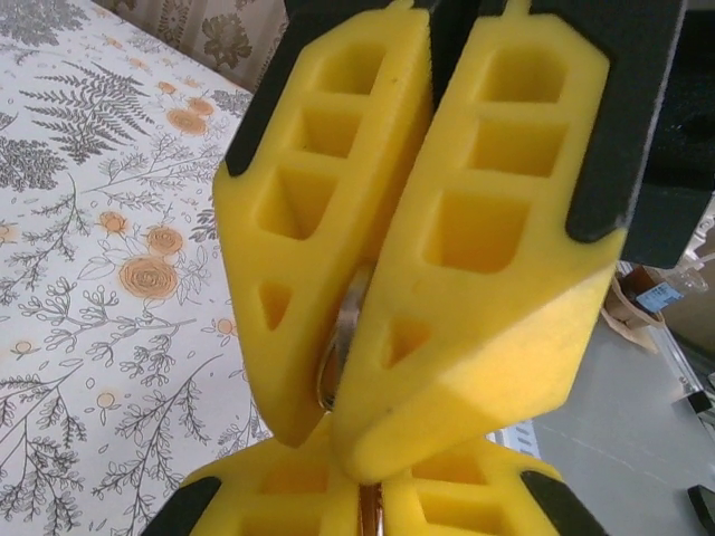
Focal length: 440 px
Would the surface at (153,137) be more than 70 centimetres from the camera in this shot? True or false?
False
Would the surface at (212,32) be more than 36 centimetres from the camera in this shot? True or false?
True
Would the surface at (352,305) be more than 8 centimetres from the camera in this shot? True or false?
False
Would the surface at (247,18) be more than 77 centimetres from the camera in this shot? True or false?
False
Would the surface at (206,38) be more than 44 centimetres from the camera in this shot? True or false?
True
